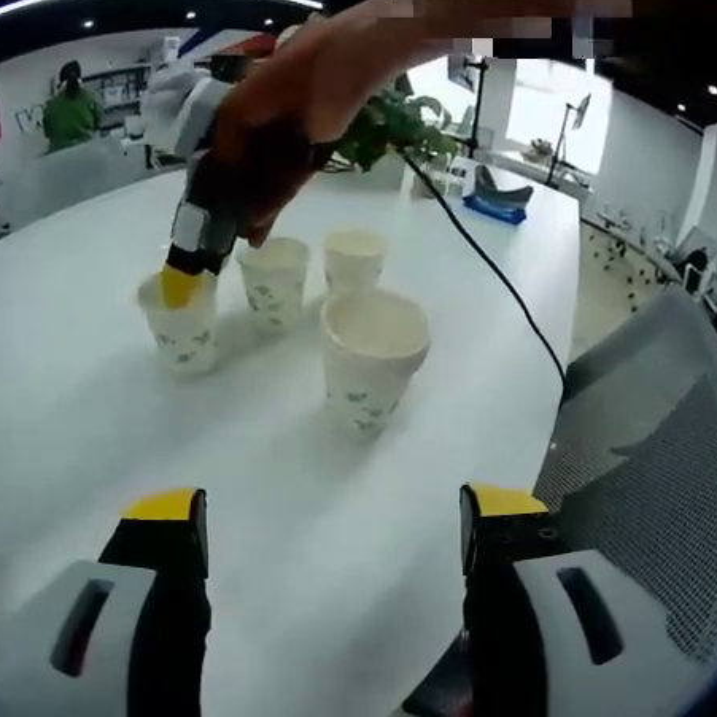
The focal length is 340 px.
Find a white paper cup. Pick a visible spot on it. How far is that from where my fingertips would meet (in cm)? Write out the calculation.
Where the fingertips would meet: at (324, 468), depth: about 12.4 cm
White paper cup: at (375, 328), depth: about 25.4 cm
Ahead = object depth - fingertip depth = 25.4 - 12.4 = 13.0 cm
Right of the fingertips: about 3.7 cm
Down from the fingertips: about -5.8 cm
Distance = sqrt(ahead^2 + right^2 + down^2) = sqrt(13.0^2 + 3.7^2 + (-5.8)^2) = 14.7 cm
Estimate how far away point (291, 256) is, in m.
0.335
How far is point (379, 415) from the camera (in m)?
0.245
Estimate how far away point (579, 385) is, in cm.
35.2
